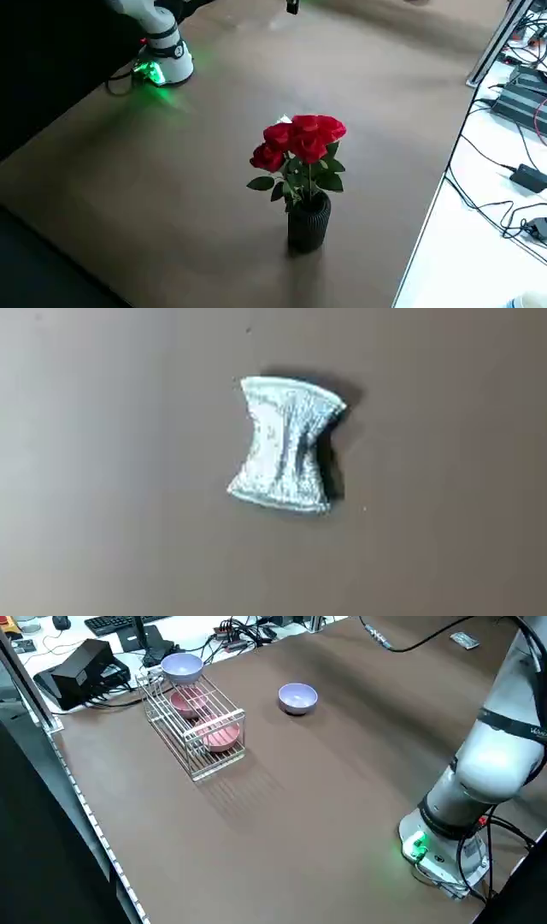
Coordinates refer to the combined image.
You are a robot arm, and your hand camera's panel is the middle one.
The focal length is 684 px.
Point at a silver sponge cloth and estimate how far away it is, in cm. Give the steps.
Position in the image: (282, 444)
Edge pixels: (282, 509), (298, 379)
Apparent span = √((298 − 282)² + (509 − 379)²) = 131 px
Actual span ≈ 12.3 cm
Distance = focal length × actual span / apparent span = 684 × 12.3 / 131 = 64.2 cm
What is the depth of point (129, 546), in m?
0.656
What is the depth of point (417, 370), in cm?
61.5
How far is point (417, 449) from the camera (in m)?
0.628
